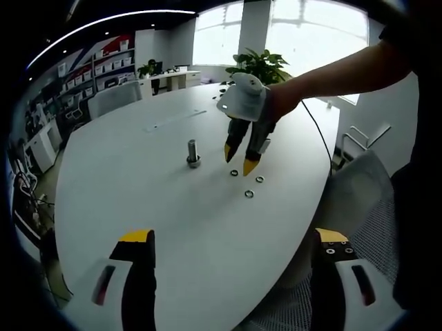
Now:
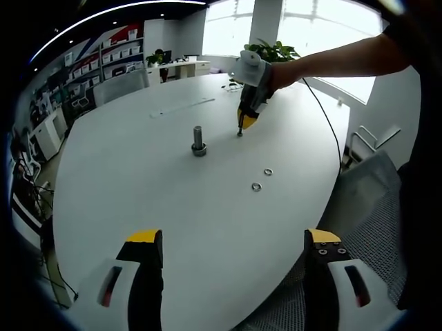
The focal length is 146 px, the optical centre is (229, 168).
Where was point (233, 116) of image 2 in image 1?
[224, 128]
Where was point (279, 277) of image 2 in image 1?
[275, 276]
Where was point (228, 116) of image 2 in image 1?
[220, 128]
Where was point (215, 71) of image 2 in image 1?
[206, 81]
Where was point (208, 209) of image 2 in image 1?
[205, 217]
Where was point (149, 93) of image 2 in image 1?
[142, 106]
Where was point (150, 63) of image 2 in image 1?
[142, 74]
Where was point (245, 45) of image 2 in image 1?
[234, 56]
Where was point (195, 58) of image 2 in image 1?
[185, 68]
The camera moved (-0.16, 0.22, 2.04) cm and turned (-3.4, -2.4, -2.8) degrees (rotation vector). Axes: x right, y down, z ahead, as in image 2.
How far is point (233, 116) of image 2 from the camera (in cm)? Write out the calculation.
In image 1: (224, 128)
Lens distortion: small
With the camera's turn undone = (224, 128) rotated by (3.4, 2.4, 2.8) degrees = (232, 118)
Parallax in y = 118 − 116 = 2 px, too small to triangulate
Depth ≈ 49.1 cm
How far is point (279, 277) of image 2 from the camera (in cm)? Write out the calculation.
In image 1: (275, 276)
Lens distortion: too large to triangulate
Depth ≈ 15.9 cm
